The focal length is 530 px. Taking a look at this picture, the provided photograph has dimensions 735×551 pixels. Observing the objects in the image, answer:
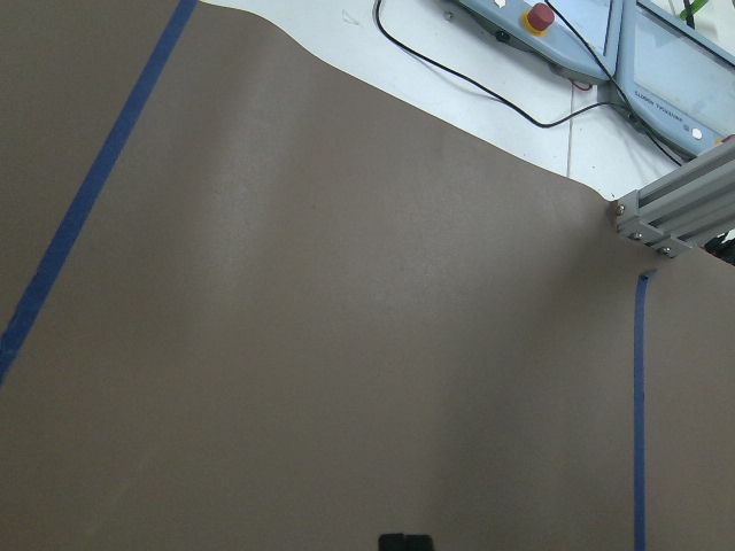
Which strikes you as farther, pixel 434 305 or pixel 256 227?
pixel 434 305

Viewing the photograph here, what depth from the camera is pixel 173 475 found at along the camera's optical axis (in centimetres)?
26.4

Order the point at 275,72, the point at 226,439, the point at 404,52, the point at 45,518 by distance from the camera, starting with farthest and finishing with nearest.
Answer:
1. the point at 404,52
2. the point at 275,72
3. the point at 226,439
4. the point at 45,518

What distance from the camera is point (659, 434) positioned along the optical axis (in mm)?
398

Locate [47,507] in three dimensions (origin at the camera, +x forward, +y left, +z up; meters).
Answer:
(0.240, 0.144, -0.104)

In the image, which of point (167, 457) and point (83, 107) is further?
point (83, 107)

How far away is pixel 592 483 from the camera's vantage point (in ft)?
1.18

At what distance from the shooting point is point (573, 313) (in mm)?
404

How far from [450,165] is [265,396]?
0.721 ft

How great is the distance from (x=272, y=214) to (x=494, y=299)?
6.50 inches

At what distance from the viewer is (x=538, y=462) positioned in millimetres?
349

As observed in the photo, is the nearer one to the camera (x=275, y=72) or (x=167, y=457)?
(x=167, y=457)

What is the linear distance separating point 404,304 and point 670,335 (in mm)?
243

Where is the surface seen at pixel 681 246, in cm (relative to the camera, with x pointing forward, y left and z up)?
(44.4, -26.1, 2.7)

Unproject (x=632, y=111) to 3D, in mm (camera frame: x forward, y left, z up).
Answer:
(663, -328, 207)

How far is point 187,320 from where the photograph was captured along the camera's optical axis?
0.953 ft

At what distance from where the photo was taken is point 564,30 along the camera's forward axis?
2.121ft

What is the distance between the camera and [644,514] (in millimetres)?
367

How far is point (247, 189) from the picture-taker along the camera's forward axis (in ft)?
1.08

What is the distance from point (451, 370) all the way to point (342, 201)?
0.13 m

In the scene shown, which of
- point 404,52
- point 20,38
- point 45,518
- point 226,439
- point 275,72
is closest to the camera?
point 45,518

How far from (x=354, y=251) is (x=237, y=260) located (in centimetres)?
7.6

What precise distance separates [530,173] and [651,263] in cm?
13.5
